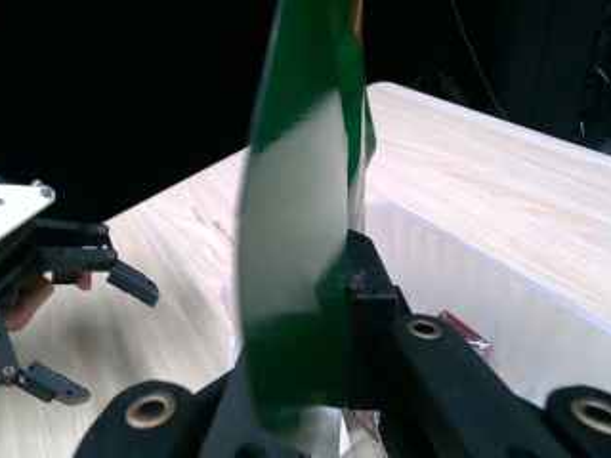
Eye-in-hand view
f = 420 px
(1) At what distance from the camera does the point at (537,327) appear?
(A) 8.8 inches
(B) 13.8 inches
Solution: A
(2) At what distance from the camera does the point at (10,327) appear?
(A) 22.0 inches
(B) 11.6 inches
(C) 41.5 inches
(D) 78.6 inches
Solution: B
(3) At what distance from the camera does the point at (69,336) appear?
(A) 5.5 inches
(B) 3.3 inches
(C) 14.6 inches
(D) 8.9 inches
Solution: C
(4) At what distance from the camera does the point at (577,166) appear?
(A) 8.5 inches
(B) 16.0 inches
Solution: B
(5) At what distance from the camera does the point at (531,104) appear?
(A) 27.1 inches
(B) 8.0 inches
(C) 49.7 inches
(D) 14.7 inches
Solution: C
(6) At what distance from the camera does the point at (195,319) appear?
(A) 9.6 inches
(B) 14.1 inches
Solution: B
(7) Between the point at (531,104) and the point at (69,336), how far is it?
(A) 17.4 inches
(B) 10.0 inches
(C) 53.0 inches
(D) 30.4 inches
Solution: C
